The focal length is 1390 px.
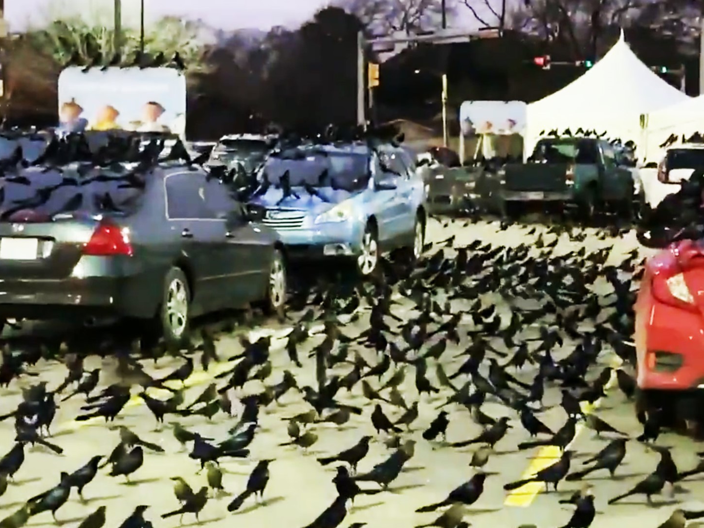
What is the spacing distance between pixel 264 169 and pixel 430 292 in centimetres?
306

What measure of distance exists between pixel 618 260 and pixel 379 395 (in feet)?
34.7

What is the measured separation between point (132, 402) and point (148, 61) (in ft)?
76.8

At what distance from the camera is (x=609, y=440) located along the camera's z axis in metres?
7.83

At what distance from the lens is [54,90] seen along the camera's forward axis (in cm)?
6886

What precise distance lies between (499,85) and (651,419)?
66.9 m

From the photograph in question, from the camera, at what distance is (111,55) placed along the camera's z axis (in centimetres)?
4234

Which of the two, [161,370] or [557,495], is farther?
[161,370]

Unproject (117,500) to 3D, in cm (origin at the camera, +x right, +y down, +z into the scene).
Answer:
(-110, 111, 649)

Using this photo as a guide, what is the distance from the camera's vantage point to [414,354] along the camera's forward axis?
1045 cm

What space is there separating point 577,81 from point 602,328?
21.7m

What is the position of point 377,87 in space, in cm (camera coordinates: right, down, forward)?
(130, -895, 7036)

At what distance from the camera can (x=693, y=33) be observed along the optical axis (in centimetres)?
7491

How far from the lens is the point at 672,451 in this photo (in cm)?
767

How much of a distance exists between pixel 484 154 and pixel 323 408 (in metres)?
33.9

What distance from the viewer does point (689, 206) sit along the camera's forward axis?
8453 mm

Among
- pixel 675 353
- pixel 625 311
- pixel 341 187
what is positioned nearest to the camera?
pixel 675 353

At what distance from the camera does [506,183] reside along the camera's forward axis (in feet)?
85.5

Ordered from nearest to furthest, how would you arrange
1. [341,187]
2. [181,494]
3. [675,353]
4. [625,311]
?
[181,494] → [675,353] → [625,311] → [341,187]

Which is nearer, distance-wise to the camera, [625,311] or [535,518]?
[535,518]

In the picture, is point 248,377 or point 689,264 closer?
point 689,264

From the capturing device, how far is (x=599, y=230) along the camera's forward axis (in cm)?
2380

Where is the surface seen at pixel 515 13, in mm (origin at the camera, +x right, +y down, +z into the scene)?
(8884, -13653, 75371)
